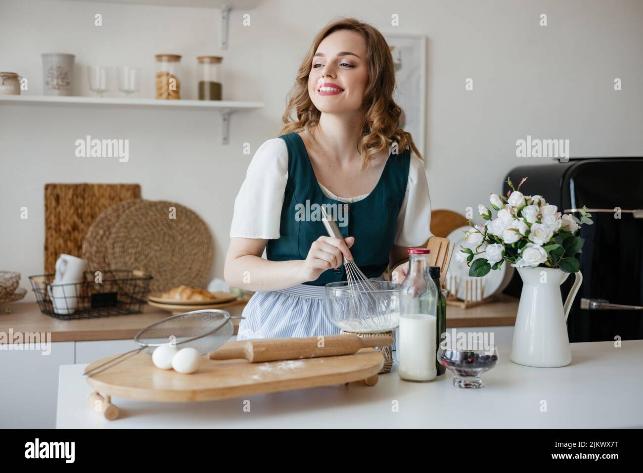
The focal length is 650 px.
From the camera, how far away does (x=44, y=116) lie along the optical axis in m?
2.47

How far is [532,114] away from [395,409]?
224 cm

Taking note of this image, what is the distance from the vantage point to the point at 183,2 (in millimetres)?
2459

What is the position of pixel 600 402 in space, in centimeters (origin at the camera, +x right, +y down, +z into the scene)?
(48, 28, 111)

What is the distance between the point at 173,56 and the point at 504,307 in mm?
1603

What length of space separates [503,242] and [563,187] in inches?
49.3

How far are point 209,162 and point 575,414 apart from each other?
1.90 meters

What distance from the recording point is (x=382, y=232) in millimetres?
1563

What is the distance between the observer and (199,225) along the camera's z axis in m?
2.64

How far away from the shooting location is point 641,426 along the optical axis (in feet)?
3.39

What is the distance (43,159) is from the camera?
2.48m

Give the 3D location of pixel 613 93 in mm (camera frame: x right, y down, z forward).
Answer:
(1361, -666, 3039)

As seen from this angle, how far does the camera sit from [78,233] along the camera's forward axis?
254cm

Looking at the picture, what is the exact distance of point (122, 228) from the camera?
2557 mm

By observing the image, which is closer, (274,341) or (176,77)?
(274,341)

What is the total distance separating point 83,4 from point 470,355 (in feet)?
6.75

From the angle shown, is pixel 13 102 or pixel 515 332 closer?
pixel 515 332

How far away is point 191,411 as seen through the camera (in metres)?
1.02

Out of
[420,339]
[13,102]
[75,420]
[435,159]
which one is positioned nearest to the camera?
[75,420]

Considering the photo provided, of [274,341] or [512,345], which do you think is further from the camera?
[512,345]

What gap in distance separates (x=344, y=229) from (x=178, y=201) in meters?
1.27

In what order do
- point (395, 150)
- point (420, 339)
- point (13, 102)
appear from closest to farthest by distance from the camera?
point (420, 339) → point (395, 150) → point (13, 102)

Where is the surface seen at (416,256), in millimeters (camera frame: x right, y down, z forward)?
(170, 36, 1170)
